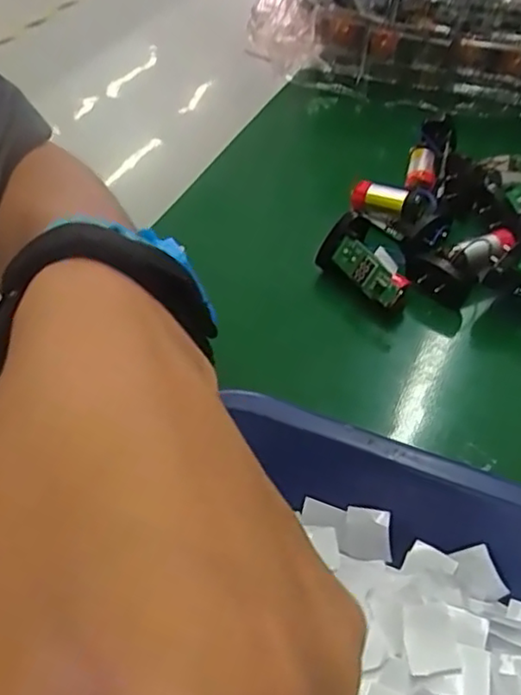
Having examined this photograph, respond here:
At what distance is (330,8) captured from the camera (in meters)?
0.422

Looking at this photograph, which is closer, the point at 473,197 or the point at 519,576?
the point at 519,576

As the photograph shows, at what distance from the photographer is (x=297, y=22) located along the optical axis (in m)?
0.471

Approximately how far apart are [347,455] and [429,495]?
0.099 feet

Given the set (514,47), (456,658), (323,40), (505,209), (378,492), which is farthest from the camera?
(323,40)

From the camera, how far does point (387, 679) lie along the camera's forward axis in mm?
184

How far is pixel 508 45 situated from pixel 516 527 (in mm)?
310

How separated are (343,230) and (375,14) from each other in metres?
0.183

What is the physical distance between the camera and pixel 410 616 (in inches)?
7.67

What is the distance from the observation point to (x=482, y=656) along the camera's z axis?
18.5 centimetres

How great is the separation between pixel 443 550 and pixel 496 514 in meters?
0.021

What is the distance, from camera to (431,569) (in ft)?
0.682

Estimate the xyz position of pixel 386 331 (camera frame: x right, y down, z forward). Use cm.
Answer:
(6.1, -0.7, 31.5)

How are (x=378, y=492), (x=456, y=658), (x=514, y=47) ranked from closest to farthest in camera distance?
(x=456, y=658) < (x=378, y=492) < (x=514, y=47)

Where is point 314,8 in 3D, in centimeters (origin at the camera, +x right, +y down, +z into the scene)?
(3.7, -22.9, 44.5)

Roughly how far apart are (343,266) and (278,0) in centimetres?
24.7

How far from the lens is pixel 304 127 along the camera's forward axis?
0.474m

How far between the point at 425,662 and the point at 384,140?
0.352 meters

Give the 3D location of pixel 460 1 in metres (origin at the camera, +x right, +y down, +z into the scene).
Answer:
(0.114, -0.198, 0.373)

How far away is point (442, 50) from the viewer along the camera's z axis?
15.82 inches

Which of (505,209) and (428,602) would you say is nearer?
(428,602)

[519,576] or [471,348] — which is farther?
[471,348]

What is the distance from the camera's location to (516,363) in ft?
1.046
